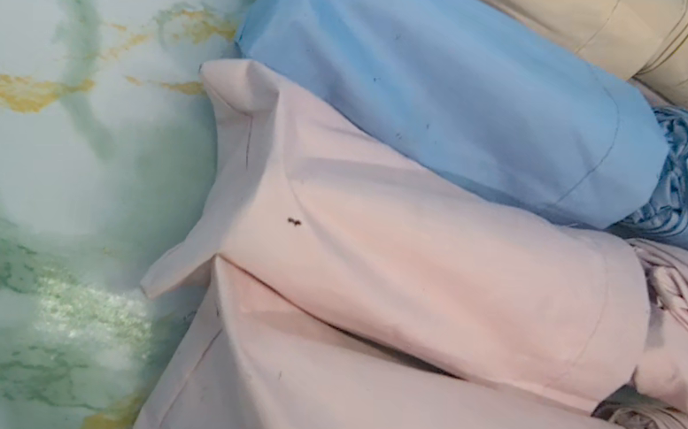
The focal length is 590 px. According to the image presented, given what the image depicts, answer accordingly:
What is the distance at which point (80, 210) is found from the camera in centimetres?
17.5

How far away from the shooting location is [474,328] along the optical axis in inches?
7.98

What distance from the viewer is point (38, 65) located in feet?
0.564

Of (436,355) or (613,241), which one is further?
(613,241)

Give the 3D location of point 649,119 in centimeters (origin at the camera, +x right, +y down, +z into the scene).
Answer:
(11.3, -3.5, 24.4)

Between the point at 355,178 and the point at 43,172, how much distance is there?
3.74 inches

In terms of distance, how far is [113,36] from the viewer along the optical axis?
0.610 feet

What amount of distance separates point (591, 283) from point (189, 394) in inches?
5.52

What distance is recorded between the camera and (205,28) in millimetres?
204

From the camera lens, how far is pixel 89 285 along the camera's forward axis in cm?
17.4

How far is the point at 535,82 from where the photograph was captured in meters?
0.219

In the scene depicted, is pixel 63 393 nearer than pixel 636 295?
Yes

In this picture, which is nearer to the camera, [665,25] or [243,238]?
[243,238]

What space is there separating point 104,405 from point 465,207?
0.127 metres

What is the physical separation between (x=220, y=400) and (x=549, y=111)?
146mm

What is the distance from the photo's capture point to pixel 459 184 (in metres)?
0.235

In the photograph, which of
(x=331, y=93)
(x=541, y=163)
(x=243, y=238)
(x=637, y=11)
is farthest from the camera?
(x=637, y=11)

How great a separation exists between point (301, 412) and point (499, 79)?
12.4 cm

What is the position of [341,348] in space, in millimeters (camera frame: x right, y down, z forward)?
(-2, 36, 181)

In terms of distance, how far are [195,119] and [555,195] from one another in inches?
5.51

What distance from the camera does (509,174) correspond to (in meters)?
0.239

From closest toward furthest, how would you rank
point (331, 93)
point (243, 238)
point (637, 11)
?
point (243, 238) < point (331, 93) < point (637, 11)

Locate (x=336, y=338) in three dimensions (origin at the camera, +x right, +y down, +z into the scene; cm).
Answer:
(-0.3, 3.4, 18.3)
